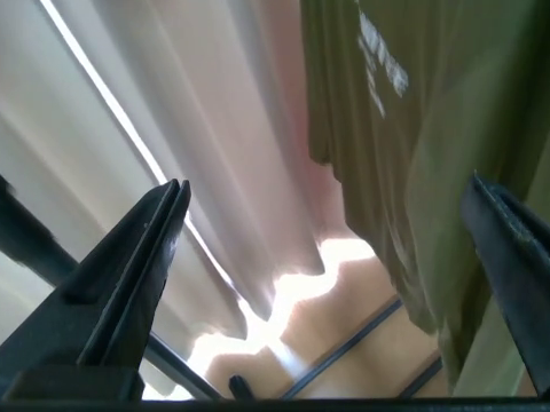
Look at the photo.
[request] What's the distance from my viewpoint to the spot at 115,152, in m?
[reply] 0.526
[request] Tell which is farther away: the spot at 56,113 or the spot at 347,339.
[reply] spot at 347,339
[request] Relative to the camera, is the spot at 305,216 nearer than the spot at 251,70? Write 1 for yes and 0 for no.
[reply] 0
[request] Could you estimate how far the spot at 195,79 is from the camera, in m?
[reply] 0.534
[request] Taking depth into account, what's the distance between the spot at 56,113 and the spot at 347,339, in m?
[reply] 0.777
